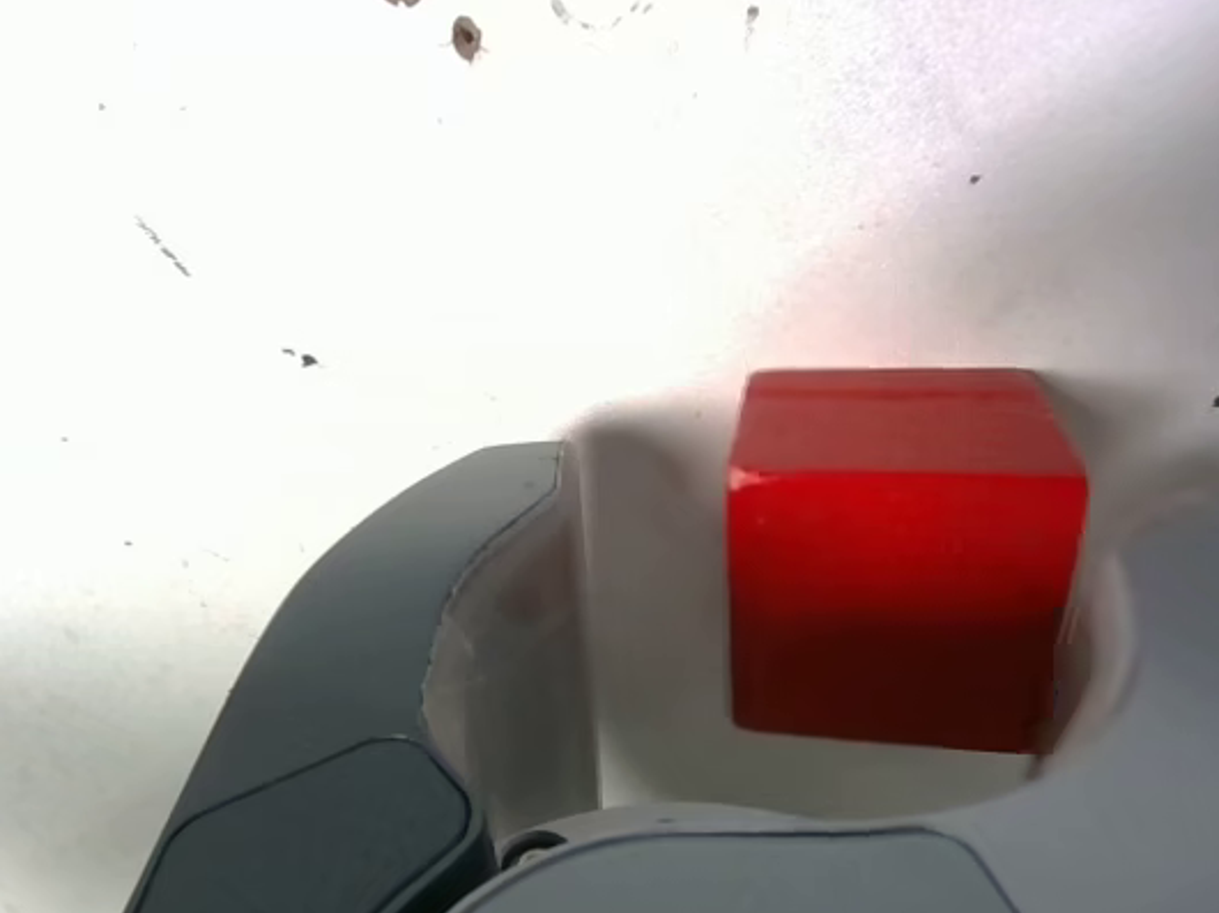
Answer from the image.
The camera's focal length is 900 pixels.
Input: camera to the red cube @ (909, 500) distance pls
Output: ~10.2 cm
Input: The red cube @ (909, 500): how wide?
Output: ~3.8 cm
